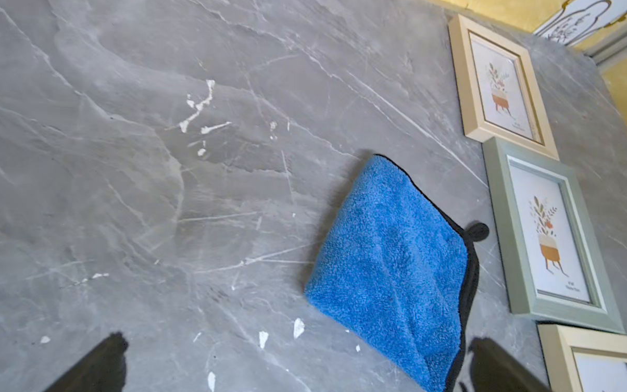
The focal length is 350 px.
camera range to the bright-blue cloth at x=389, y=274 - 31.0 centimetres.
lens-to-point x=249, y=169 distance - 31.3 centimetres.
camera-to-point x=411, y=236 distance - 33.6 centimetres.
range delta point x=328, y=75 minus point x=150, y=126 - 10.7 centimetres.
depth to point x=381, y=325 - 28.8 centimetres.
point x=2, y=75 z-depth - 24.7 centimetres.
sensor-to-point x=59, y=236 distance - 23.5 centimetres.
